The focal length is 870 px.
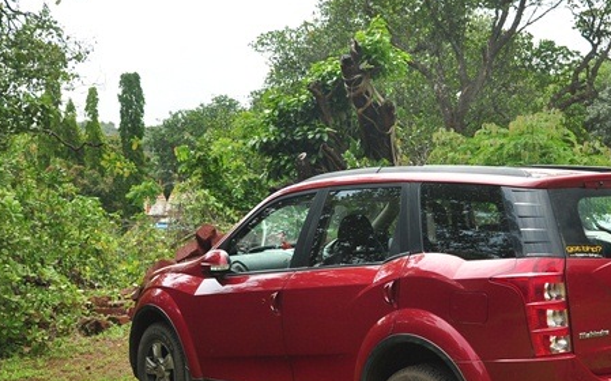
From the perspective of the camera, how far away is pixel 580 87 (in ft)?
96.2

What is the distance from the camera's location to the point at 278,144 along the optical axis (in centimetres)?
1404

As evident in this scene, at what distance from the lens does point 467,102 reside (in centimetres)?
2814

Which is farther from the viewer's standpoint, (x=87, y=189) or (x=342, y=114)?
(x=87, y=189)

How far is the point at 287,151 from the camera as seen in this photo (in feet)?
46.1

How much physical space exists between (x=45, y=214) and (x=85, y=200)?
3.41ft

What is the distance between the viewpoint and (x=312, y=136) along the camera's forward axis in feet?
44.3

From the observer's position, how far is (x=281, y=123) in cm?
1409

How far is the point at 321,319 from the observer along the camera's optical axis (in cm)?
505

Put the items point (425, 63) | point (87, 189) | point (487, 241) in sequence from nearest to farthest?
point (487, 241)
point (425, 63)
point (87, 189)

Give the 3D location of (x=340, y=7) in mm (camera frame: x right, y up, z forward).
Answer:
(1159, 5877, 28456)

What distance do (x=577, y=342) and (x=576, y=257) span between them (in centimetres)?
40

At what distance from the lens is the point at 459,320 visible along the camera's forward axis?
427 centimetres

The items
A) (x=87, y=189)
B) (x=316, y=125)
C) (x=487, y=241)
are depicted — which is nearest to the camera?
(x=487, y=241)

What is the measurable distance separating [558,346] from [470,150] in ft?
47.4

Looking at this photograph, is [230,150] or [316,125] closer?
[316,125]

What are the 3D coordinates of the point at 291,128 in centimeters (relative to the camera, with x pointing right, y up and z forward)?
(-21, 98, 1401)

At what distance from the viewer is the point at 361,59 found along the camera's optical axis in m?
13.2

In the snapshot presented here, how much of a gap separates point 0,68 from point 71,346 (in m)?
4.51

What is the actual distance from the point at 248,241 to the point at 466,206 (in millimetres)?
1871

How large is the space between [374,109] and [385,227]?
8278mm

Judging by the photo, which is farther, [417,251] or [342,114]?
[342,114]

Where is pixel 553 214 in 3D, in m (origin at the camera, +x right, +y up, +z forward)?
(1.22, -0.12, 4.24)
